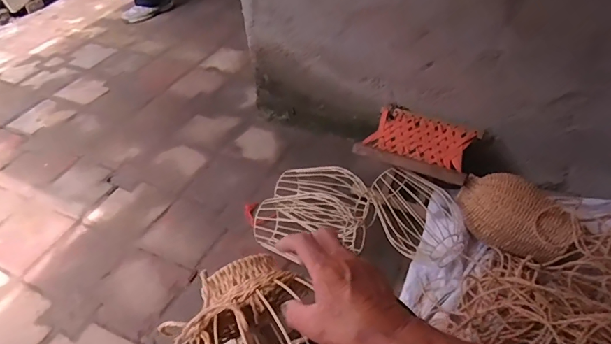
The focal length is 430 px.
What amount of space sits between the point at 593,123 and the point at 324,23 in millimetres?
867

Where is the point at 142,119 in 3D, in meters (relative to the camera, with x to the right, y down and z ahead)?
(-0.609, -0.194, 1.619)

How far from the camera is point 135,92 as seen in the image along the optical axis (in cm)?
174.5

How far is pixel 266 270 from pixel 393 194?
73.2 cm

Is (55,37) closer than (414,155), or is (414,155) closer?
(414,155)

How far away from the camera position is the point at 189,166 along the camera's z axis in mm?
1402

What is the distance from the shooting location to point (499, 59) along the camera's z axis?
44.26 inches

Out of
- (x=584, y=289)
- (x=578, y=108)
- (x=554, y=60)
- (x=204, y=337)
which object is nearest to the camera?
(x=204, y=337)

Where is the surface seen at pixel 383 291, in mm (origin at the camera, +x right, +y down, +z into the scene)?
(67, 103, 374)

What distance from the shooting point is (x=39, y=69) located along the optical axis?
1906 millimetres

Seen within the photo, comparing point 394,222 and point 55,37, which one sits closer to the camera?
point 394,222

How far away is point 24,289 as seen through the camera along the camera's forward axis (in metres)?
1.094

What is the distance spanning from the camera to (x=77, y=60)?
1931 mm

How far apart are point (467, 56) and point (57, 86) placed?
5.268ft

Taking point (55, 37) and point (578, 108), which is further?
point (55, 37)

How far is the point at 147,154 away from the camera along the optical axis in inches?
57.24

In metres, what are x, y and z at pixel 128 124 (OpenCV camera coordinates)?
(-0.653, -0.176, 1.599)

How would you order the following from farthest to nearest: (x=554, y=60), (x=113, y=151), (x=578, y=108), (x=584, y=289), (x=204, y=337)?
(x=113, y=151)
(x=578, y=108)
(x=554, y=60)
(x=584, y=289)
(x=204, y=337)

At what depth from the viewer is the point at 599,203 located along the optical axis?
121.7 centimetres

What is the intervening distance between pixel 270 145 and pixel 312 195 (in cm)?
40.3

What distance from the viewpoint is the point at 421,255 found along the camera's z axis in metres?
1.089

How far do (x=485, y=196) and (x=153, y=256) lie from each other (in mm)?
858

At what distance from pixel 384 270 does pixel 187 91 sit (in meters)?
1.088
